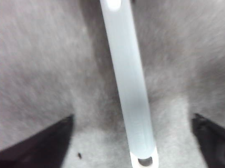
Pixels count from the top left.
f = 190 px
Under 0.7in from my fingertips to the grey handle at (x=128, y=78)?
no
